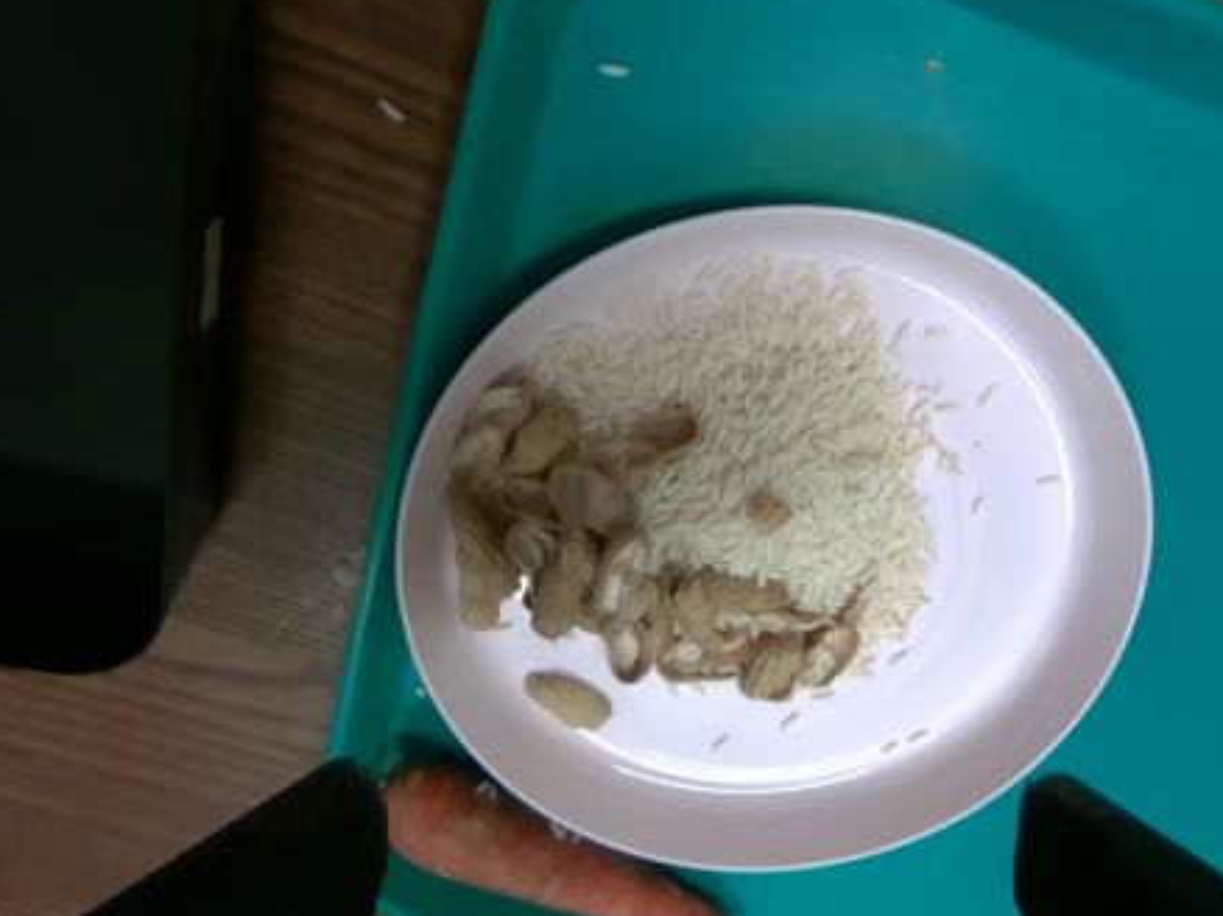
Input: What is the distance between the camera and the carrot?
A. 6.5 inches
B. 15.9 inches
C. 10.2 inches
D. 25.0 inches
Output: C
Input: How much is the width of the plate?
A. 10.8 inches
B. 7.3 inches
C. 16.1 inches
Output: B
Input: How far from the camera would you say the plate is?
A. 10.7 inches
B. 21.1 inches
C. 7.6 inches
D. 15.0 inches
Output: A
